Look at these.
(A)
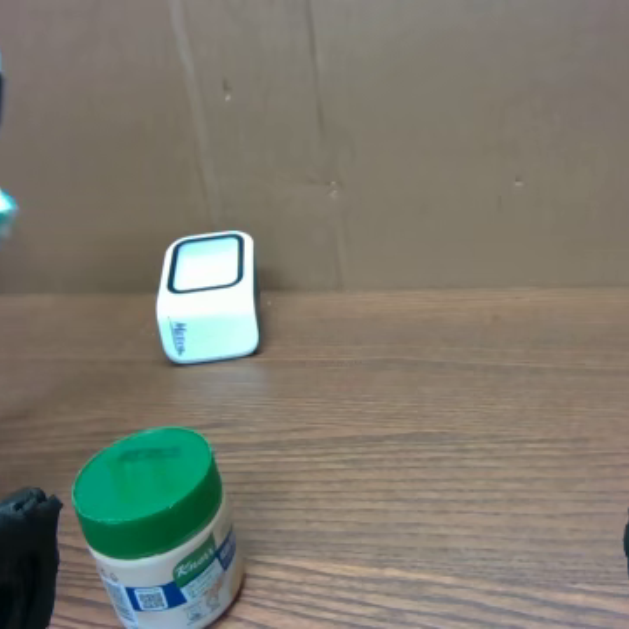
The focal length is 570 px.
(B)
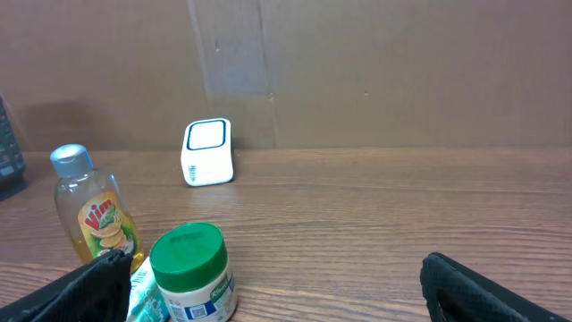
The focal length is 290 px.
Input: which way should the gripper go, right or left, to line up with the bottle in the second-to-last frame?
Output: left
